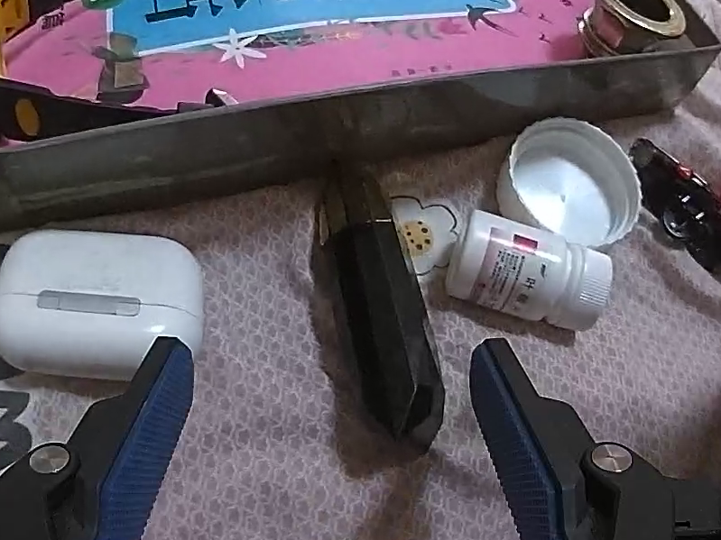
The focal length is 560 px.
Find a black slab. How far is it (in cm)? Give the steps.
Position in the image: (378, 307)
Opposite edges: (340, 328), (423, 298)
Size in pixels = √((423 - 340)² + (328 - 298)²) = 88 px
True size ≈ 2.3 cm
Depth = focal length · true size / size in pixels = 560 · 2.3 / 88 = 14.6 cm
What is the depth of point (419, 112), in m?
0.16
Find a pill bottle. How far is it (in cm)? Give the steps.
Position in the image: (527, 276)
Opposite edges: (517, 319), (544, 230)
Size in pixels = √((544 - 517)² + (319 - 230)²) = 93 px
True size ≈ 2.7 cm
Depth = focal length · true size / size in pixels = 560 · 2.7 / 93 = 16.3 cm
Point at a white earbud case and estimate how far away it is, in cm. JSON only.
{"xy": [94, 298], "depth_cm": 13.0}
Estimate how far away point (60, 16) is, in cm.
19.2
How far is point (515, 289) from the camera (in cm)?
15.1
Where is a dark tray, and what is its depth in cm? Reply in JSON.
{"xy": [310, 127], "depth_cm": 15.3}
